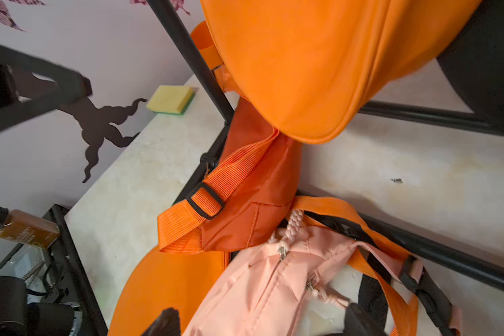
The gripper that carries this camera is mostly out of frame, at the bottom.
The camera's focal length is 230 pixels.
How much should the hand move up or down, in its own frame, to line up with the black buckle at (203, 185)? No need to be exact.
The gripper should go 3cm down.

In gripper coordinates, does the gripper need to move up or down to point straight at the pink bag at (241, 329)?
It's down in the gripper's frame.

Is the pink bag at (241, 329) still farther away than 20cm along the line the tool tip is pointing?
No.

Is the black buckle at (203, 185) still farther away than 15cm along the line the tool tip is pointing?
Yes.

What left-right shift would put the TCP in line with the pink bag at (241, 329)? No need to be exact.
Something like 2cm to the left.

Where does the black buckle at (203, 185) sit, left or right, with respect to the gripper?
Hmm, left.

